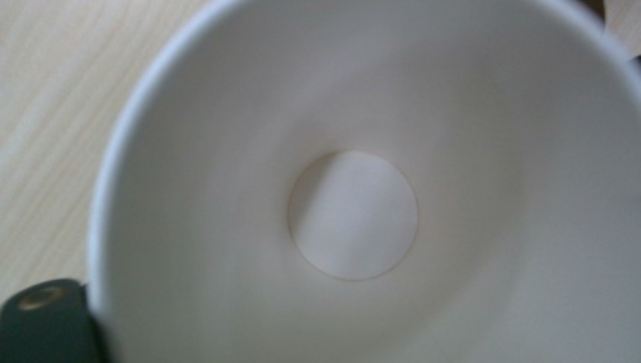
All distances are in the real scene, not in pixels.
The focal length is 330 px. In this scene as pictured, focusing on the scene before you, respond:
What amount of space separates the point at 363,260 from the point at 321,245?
0.018 m

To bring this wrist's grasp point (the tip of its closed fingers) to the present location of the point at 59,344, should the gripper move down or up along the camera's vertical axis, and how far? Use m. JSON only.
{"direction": "down", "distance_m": 0.016}

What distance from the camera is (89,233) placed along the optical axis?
161mm

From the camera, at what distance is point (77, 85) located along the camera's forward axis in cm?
16.3

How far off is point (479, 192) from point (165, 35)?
6.24 inches

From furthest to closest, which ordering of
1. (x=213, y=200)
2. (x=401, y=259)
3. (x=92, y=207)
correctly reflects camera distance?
(x=92, y=207) → (x=401, y=259) → (x=213, y=200)

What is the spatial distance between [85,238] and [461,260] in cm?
17.1

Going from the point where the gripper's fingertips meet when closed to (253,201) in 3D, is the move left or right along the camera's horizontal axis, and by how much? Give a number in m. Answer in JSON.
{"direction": "left", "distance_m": 0.029}

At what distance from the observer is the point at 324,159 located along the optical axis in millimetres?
135

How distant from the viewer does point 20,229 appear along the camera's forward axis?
162mm

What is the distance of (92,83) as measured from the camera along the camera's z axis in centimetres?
16.3

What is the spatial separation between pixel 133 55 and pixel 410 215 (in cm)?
15.3

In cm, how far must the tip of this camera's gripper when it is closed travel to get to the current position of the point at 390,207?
2.8

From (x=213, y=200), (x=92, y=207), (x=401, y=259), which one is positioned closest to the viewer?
(x=213, y=200)

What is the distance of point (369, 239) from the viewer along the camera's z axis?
13.5 centimetres

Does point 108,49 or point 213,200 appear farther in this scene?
point 108,49

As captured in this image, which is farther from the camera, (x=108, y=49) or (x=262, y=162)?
(x=108, y=49)

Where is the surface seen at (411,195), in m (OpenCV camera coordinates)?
(0.037, 0.006, 0.133)

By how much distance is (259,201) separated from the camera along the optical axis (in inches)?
3.85

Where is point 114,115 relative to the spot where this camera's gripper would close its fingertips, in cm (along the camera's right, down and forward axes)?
(-11.2, -4.0, 4.8)

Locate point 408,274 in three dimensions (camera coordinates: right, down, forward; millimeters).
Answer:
(31, 33, 116)

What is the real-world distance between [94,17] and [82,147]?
6.6cm

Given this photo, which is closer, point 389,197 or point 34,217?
point 389,197

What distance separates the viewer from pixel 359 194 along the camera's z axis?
13.5cm

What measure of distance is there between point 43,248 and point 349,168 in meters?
0.157

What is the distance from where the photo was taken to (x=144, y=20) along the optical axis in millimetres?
161

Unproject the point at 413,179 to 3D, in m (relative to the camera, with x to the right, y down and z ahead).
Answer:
(0.036, -0.001, 0.126)
